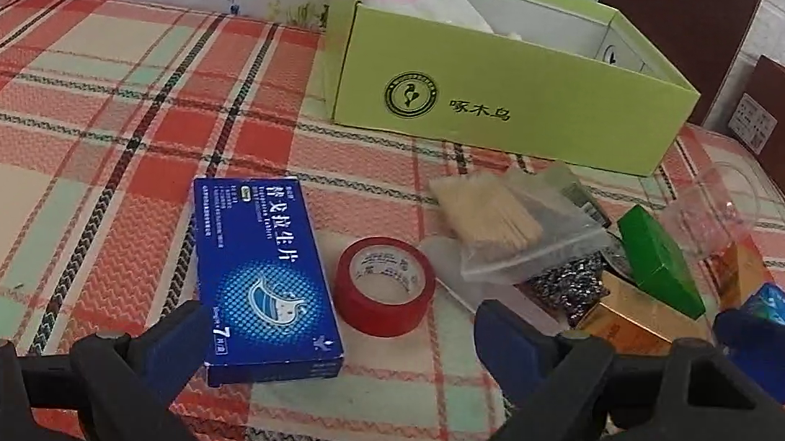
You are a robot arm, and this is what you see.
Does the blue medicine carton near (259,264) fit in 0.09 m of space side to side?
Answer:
yes
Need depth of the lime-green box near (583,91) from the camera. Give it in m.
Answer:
0.344 m
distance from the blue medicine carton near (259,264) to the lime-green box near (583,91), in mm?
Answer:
253 mm
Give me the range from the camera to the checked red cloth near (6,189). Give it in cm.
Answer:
24.9 cm
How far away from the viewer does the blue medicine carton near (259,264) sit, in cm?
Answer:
23.2 cm
